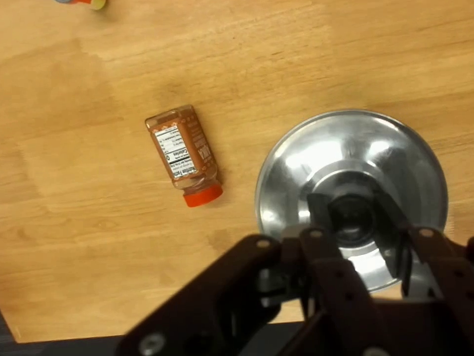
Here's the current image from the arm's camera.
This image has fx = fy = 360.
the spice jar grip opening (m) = 0.053
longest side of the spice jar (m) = 0.106
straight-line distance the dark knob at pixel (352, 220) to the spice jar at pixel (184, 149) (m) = 0.262
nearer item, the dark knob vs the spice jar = dark knob
